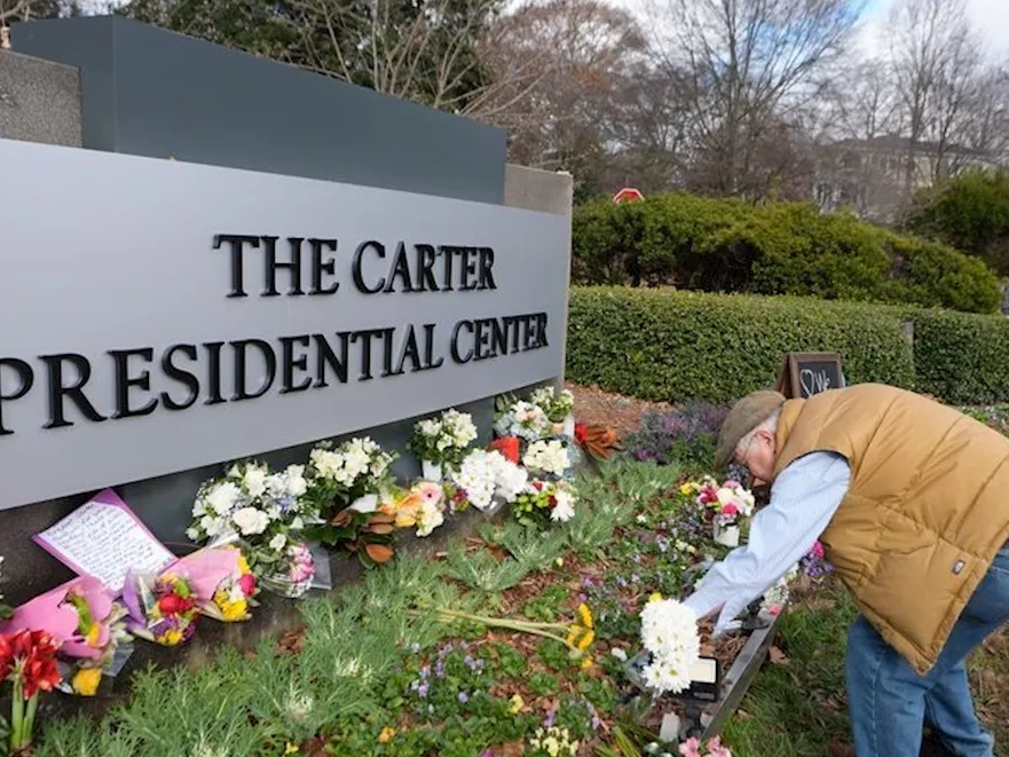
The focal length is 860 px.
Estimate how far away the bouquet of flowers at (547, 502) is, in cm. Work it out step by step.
Edge pixels: (508, 502), (577, 502)
Physical size ≈ 33.7 cm
Size in the image = 577 − 508 = 69 px
Distance = focal length × physical size / size in the image = 860 × 33.7 / 69 = 420.0 cm
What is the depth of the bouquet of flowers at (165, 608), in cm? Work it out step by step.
Edge pixels: (124, 603), (198, 603)
Physical size ≈ 22.3 cm
Size in the image = 198 − 124 = 74 px
Distance = focal length × physical size / size in the image = 860 × 22.3 / 74 = 259.2 cm
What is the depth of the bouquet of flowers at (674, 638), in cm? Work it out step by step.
Edge pixels: (669, 599), (671, 692)
Physical size ≈ 25.6 cm
Size in the image = √((671 − 669)² + (692 − 599)²) = 93 px
Distance = focal length × physical size / size in the image = 860 × 25.6 / 93 = 236.7 cm
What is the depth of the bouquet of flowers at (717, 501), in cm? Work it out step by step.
Edge pixels: (680, 491), (754, 498)
Physical size ≈ 37.3 cm
Size in the image = √((754 − 680)² + (498 − 491)²) = 74 px
Distance = focal length × physical size / size in the image = 860 × 37.3 / 74 = 433.5 cm
